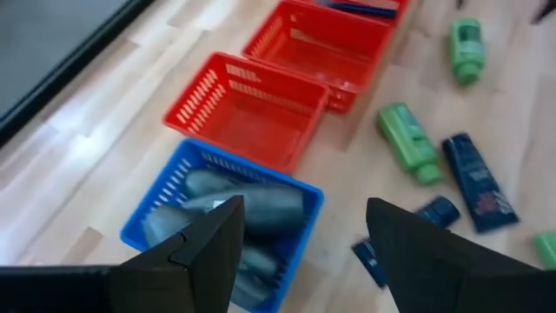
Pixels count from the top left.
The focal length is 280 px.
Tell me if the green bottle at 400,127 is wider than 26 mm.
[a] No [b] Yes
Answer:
[b] Yes
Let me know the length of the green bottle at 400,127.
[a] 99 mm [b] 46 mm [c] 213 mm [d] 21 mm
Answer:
[a] 99 mm
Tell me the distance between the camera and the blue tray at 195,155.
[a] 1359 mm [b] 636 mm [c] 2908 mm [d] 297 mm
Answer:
[d] 297 mm
